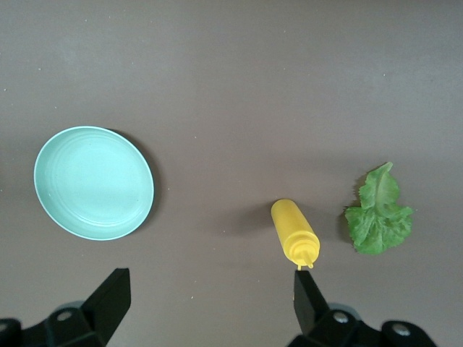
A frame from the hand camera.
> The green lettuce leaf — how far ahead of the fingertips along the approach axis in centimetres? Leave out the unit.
31.6
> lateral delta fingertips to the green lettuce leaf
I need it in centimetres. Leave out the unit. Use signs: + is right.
26.8
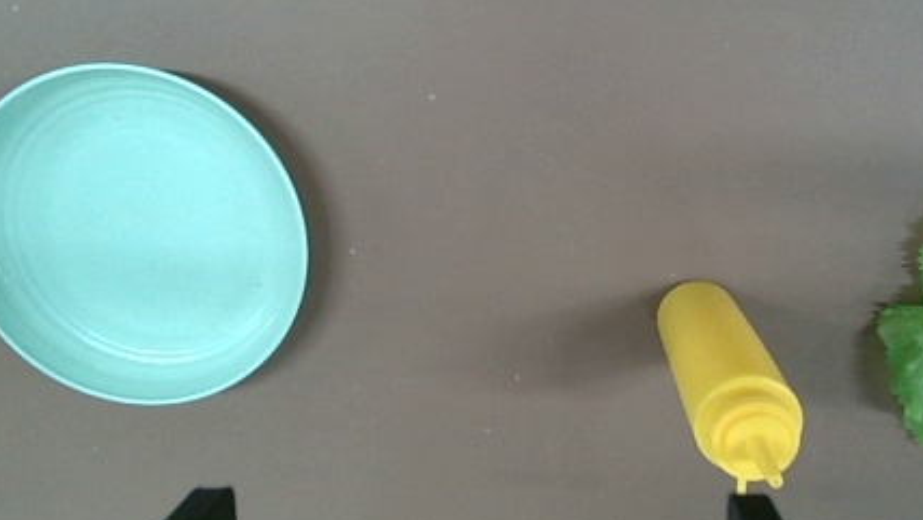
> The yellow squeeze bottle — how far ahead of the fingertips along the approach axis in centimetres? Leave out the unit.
19.8
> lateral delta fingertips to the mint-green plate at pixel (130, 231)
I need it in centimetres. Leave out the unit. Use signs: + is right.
-22.6
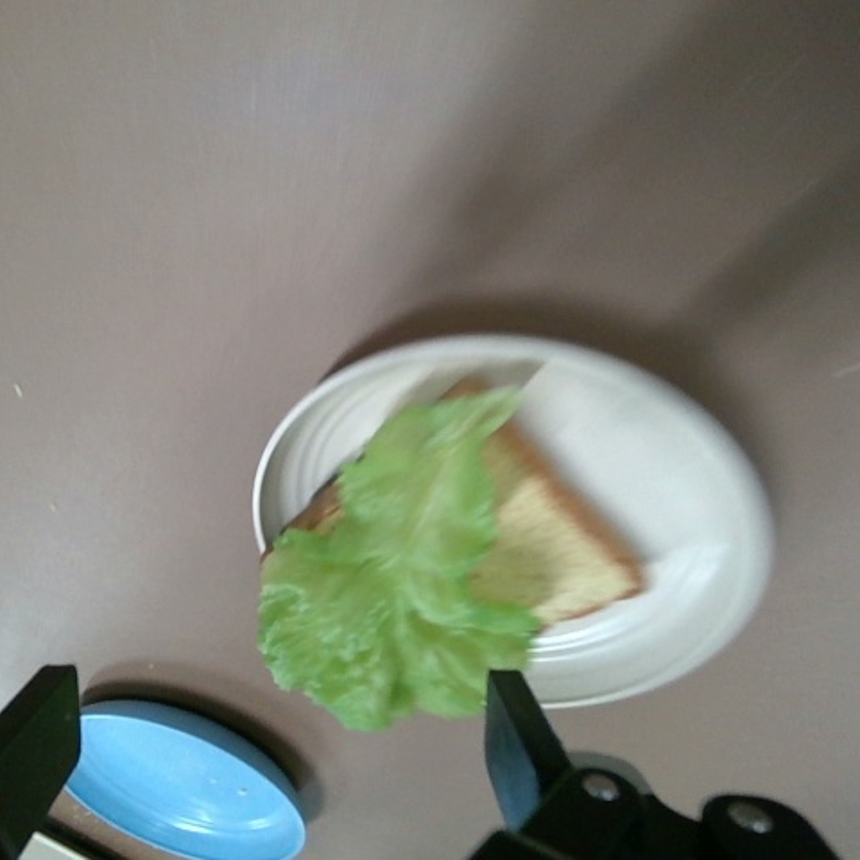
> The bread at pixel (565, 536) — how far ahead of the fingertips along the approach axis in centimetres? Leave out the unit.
10.1
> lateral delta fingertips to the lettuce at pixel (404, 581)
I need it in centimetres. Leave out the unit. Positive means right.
3.9
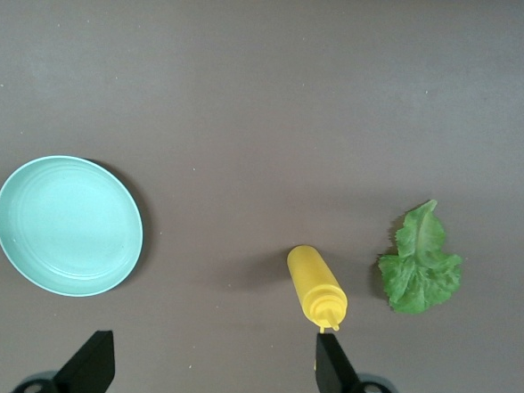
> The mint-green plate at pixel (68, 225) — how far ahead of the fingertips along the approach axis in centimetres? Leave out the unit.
32.3
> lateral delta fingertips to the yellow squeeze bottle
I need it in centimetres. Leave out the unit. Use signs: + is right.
9.2
